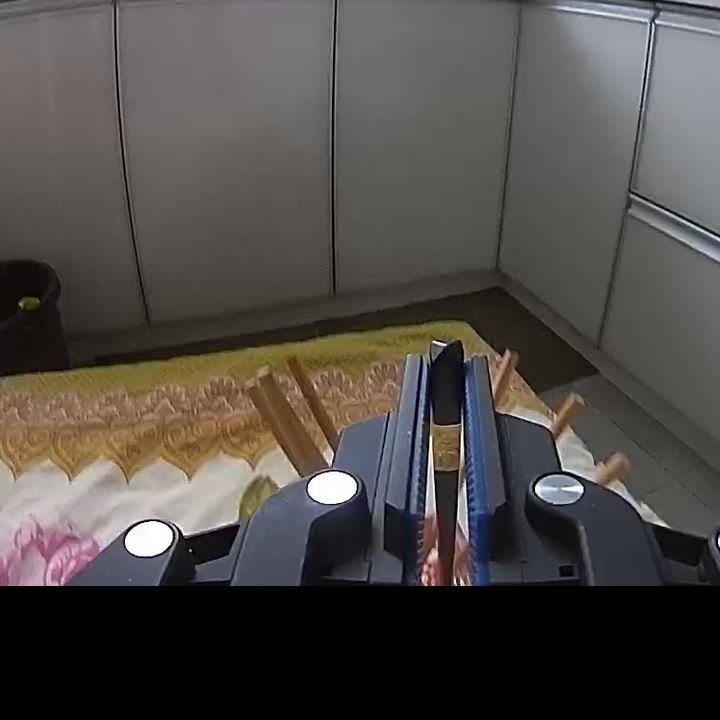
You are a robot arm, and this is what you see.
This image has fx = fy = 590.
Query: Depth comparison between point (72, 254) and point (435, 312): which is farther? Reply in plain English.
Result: The farther one is point (435, 312).
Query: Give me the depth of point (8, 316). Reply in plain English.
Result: Around 94.7 cm.
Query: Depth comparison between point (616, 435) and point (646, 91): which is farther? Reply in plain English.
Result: Point (616, 435), it's more distant.
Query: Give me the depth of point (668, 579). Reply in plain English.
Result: 6.6 cm, roughly.
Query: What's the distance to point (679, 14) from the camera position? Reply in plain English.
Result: The camera is 72.0 cm from point (679, 14).
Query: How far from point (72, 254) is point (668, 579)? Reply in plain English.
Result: My estimate is 114.5 cm.
